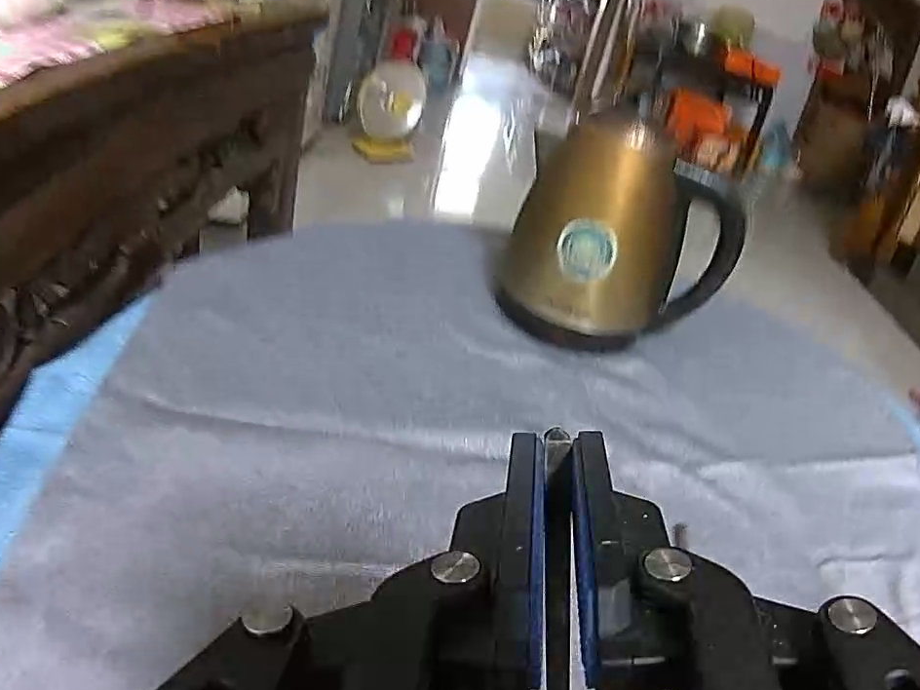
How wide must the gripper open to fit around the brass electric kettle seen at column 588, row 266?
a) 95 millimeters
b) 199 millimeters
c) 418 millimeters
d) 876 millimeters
b

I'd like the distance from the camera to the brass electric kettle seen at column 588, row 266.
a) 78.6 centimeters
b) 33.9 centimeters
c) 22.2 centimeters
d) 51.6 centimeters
d

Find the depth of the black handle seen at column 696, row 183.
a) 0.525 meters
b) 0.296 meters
a

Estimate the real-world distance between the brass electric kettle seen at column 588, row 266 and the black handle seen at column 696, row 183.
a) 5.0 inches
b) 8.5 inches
a

